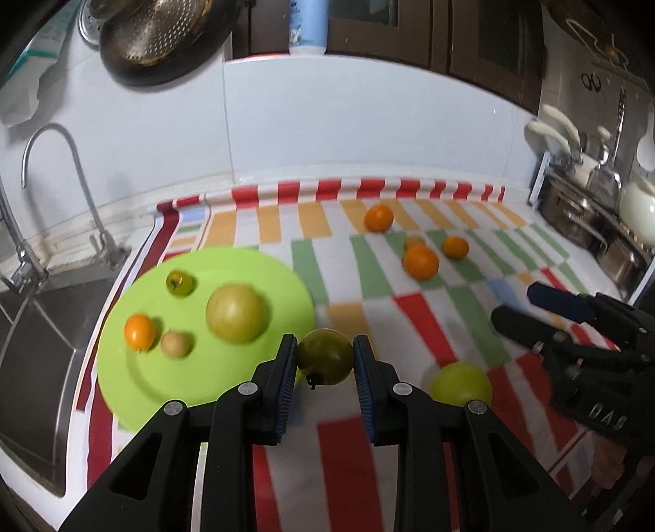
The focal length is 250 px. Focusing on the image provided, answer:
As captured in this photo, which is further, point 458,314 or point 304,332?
point 458,314

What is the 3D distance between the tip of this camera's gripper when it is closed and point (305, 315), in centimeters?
8.2

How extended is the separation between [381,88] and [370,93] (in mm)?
22

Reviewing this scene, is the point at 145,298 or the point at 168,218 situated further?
the point at 168,218

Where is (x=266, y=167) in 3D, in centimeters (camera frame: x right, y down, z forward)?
(-9.5, -17.9, 37.4)

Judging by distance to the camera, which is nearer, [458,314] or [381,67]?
[458,314]

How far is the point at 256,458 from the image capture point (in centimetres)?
13.6

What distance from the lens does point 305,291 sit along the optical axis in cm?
22.9

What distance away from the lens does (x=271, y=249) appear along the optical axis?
0.31m

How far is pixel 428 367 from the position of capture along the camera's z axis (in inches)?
7.56

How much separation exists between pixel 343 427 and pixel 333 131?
1.289 ft

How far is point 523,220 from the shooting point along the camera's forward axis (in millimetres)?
399

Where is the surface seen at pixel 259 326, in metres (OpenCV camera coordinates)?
(-0.052, 0.038, 0.194)

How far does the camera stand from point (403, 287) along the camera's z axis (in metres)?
0.26

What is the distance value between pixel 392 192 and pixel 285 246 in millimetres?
234

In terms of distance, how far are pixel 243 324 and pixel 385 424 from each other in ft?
0.46

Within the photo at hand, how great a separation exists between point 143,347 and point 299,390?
144 millimetres

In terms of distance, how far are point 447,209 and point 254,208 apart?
344 millimetres

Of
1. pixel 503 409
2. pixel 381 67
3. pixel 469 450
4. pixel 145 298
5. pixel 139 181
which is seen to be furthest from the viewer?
pixel 139 181

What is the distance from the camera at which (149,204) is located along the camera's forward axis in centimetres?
34.3

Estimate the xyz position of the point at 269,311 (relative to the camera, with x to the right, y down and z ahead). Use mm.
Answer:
(-50, 30, 223)

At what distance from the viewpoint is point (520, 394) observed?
0.529 feet

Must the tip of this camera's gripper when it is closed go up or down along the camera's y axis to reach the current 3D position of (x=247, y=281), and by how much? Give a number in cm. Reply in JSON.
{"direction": "up", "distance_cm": 3.1}

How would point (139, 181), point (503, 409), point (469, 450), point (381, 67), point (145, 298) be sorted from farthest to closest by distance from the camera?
point (139, 181) → point (381, 67) → point (145, 298) → point (503, 409) → point (469, 450)

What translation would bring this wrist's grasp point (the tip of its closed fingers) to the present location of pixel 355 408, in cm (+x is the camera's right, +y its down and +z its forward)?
(2.3, 6.2, 3.8)

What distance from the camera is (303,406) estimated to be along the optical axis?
169 mm

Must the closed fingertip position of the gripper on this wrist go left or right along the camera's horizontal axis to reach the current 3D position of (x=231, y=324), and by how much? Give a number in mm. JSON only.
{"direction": "left", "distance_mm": 70}
